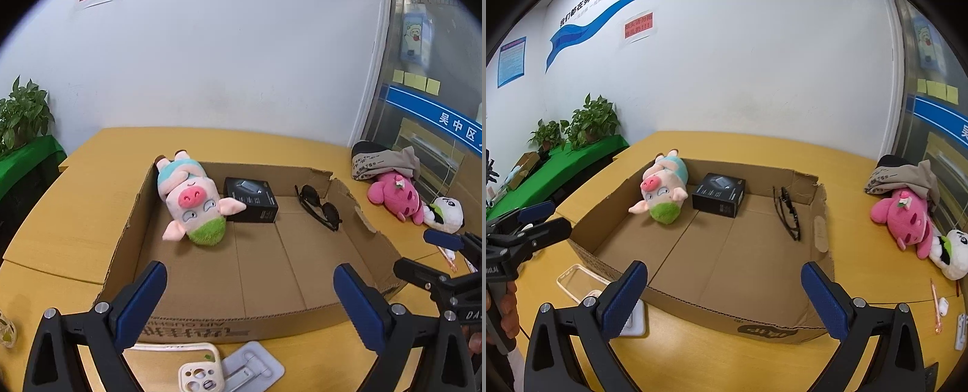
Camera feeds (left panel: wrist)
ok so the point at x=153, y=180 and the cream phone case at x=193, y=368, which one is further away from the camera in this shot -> the point at x=153, y=180
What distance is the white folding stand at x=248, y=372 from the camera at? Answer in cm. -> 17.9cm
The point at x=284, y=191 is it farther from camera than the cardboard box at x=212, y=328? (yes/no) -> yes
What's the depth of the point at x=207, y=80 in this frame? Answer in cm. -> 80.2cm
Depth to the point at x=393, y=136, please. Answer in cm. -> 87.1cm
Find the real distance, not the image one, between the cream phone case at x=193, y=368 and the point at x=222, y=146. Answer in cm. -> 69.6cm
